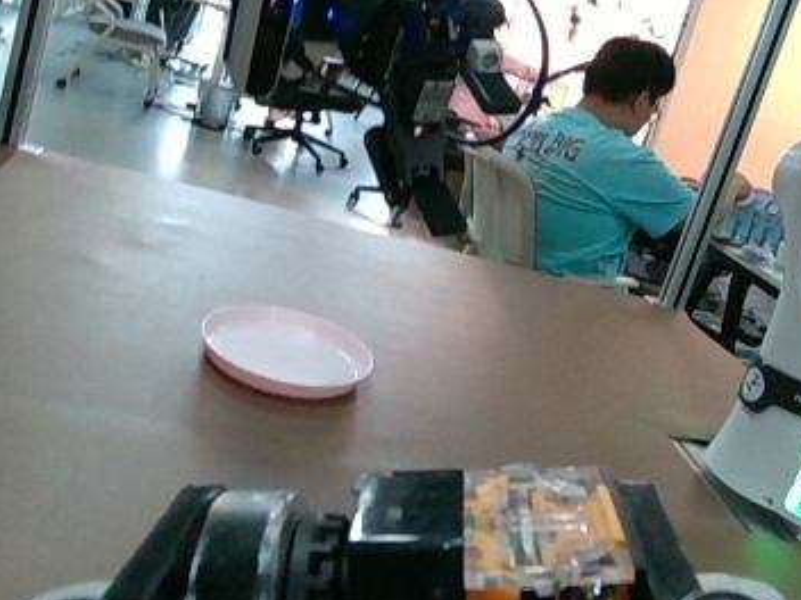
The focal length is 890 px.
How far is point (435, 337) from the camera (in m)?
1.17
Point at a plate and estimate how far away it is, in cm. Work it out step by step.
Pixel: (278, 348)
Opposite edges: (204, 335), (371, 369)
Size in the image = √((371 - 204)² + (369 - 335)²) = 170 px
Actual size ≈ 17.9 cm
Depth = focal length × actual size / size in the image = 890 × 17.9 / 170 = 93.7 cm
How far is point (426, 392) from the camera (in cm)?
98.9
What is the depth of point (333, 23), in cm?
54.8
